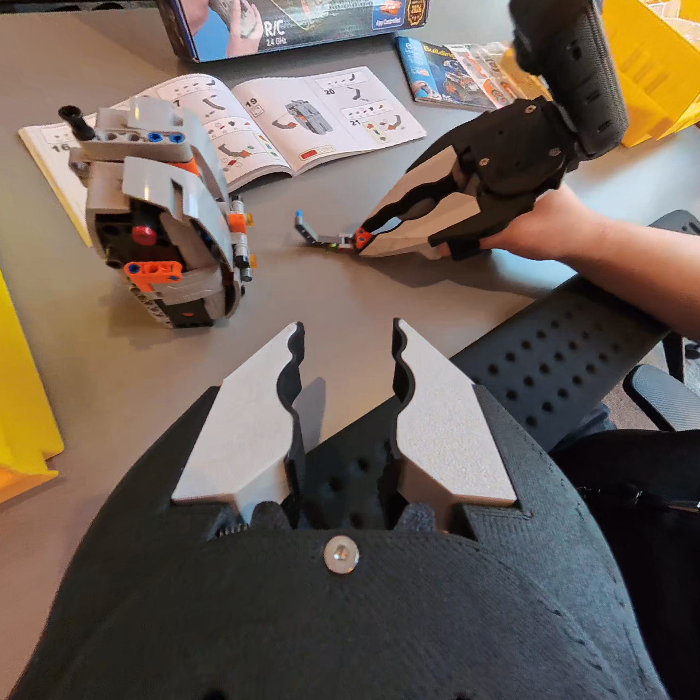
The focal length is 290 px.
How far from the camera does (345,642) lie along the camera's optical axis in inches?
1.61

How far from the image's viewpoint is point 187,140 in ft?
0.43

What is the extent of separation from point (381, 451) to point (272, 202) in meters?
0.23

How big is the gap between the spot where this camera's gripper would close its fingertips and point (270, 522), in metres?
0.11

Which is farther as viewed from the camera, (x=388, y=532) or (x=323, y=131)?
(x=323, y=131)

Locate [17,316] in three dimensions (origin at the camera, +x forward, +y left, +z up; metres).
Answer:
(0.192, 0.217, 0.022)

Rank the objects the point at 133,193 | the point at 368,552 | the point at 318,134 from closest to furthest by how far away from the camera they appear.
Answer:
1. the point at 368,552
2. the point at 133,193
3. the point at 318,134

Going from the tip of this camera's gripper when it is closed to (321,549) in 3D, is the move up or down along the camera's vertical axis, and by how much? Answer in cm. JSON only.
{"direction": "down", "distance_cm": 4.9}

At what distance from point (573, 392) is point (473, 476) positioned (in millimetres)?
236

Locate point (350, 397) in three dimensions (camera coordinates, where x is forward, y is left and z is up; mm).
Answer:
(223, -1, -36)

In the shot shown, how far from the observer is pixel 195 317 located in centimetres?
20.1

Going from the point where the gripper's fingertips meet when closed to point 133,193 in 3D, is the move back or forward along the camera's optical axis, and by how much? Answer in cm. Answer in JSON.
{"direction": "back", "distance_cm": 4.3}

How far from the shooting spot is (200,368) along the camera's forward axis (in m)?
0.21

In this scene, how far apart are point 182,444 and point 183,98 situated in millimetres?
332

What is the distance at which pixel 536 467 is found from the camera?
0.07m

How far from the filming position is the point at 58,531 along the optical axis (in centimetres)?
16.2

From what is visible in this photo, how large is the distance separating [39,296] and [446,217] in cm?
29.4

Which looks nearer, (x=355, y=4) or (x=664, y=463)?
(x=664, y=463)

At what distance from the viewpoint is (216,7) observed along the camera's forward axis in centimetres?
26.5

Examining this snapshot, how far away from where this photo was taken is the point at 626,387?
0.43 m

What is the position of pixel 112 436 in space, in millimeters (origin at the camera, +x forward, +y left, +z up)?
(183, 148, -54)

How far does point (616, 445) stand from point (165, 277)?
0.41m

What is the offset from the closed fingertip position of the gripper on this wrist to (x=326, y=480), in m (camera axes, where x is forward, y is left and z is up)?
(0.029, 0.014, -0.095)

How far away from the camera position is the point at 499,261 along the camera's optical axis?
30.6 cm

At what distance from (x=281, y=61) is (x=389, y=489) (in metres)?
0.46

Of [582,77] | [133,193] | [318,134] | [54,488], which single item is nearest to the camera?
[133,193]
